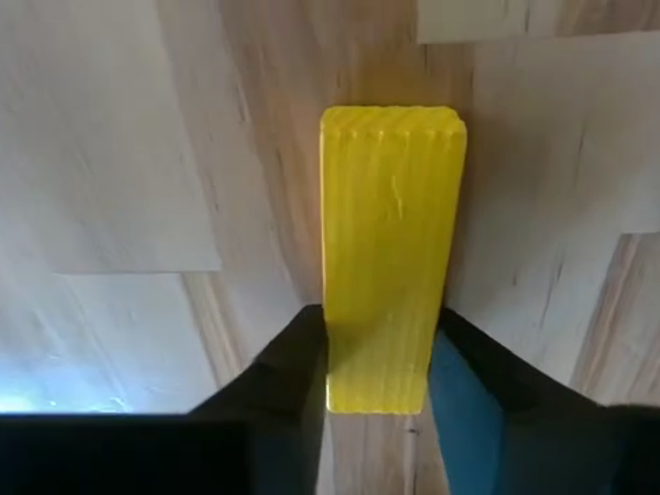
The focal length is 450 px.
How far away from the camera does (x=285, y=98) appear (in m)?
0.082

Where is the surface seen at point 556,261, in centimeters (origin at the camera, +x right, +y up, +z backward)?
(5.0, -0.3, -9.7)

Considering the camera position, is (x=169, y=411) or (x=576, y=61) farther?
(x=169, y=411)

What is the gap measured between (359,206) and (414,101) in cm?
2.2

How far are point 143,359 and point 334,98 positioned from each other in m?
0.091

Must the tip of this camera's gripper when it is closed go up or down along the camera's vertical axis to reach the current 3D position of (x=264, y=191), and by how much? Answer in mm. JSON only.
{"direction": "up", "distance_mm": 32}

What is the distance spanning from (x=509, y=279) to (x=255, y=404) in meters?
0.066

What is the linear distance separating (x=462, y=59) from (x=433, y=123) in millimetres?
13

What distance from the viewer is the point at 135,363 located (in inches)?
4.99

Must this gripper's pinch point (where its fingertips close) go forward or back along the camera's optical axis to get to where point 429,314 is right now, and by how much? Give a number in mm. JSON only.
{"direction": "back", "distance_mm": 19}

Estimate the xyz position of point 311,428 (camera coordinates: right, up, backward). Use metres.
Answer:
(-0.003, -0.030, -0.072)

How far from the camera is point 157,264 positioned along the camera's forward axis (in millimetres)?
106

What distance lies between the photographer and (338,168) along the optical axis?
7.6cm

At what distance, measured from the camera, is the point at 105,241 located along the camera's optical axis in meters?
0.104

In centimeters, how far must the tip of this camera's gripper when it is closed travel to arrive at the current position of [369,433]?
4.7

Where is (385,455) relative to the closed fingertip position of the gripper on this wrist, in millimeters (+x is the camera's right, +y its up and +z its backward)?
(6, -47, -33)

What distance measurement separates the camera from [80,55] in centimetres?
8.1

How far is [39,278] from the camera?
112 millimetres

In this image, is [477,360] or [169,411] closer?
[477,360]

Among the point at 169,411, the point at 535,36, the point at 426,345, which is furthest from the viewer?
the point at 169,411

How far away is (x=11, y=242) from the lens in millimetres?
106

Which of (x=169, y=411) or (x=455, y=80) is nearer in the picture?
(x=455, y=80)

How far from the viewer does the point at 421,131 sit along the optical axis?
0.237 ft

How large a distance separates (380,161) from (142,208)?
55 mm

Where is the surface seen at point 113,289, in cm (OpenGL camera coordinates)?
(-5.4, -1.1, -11.2)

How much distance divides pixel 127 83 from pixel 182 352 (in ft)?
0.234

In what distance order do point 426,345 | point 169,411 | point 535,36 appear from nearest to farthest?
1. point 535,36
2. point 426,345
3. point 169,411
